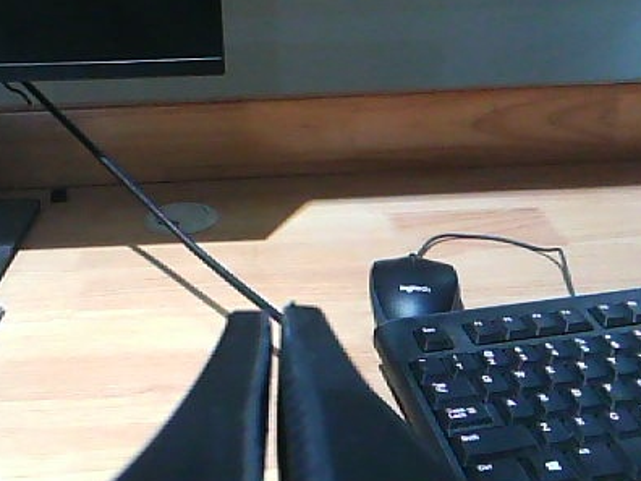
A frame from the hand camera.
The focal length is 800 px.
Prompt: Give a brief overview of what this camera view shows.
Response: The view looks across a sunlit wooden desk, with dark gripper fingers reaching in from the bottom edge. A keyboard and a mouse sit on the right, and part of a dark screen shows at the top left. A thin dark cable or rod slants down from the upper left towards the gripper.

Prompt: How far back from the lens is the keyboard located at (615, 394)? Give it in centimeters.
Response: 46.4 centimetres.

Prompt: Distance from camera to the surface at (63, 402): does it exceed 30 centimetres? Reply YES or NO.
Response: YES.

Prompt: Identify the one closer to the camera: the surface at (460, 444) or the surface at (361, 214).
Response: The surface at (460, 444).

Prompt: How far apart are the keyboard located at (615, 394) and the surface at (240, 198) in real space, point to point? Give it in centimeters.
Response: 40.5 centimetres.

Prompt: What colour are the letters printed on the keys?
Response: The letters on the keys are white.

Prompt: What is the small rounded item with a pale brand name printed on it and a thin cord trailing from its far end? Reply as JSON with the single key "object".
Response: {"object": "computer mouse"}

